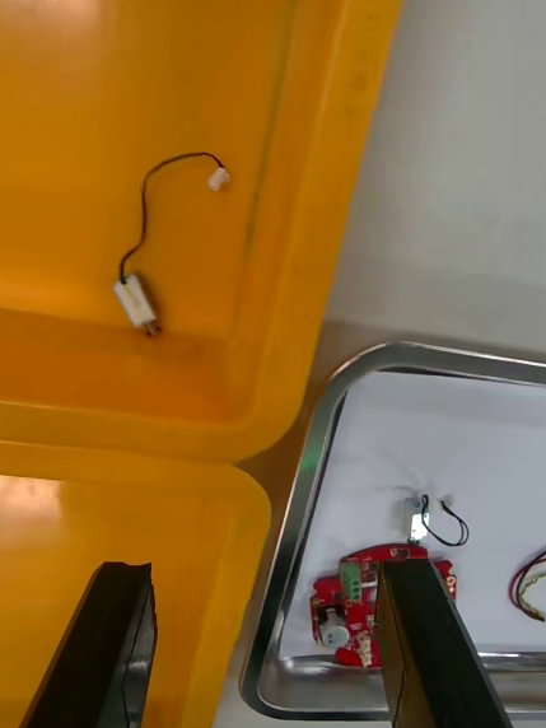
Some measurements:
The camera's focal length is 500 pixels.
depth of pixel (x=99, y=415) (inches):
6.6
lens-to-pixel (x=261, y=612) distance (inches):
10.7
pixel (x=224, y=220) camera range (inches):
8.3
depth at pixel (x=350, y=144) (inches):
5.5
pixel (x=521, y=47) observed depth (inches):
7.7
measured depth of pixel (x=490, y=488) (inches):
11.5
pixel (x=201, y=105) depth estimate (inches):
7.5
